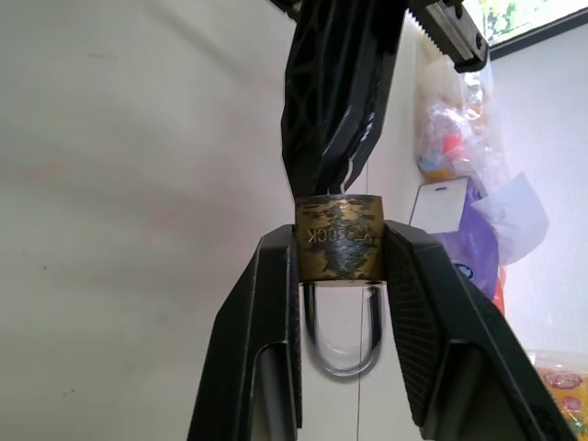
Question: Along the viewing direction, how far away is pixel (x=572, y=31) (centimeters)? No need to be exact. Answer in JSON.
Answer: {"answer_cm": 74}

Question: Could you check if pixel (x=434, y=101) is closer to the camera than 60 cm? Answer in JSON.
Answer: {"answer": true}

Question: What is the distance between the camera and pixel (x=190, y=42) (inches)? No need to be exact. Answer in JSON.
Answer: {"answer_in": 8}

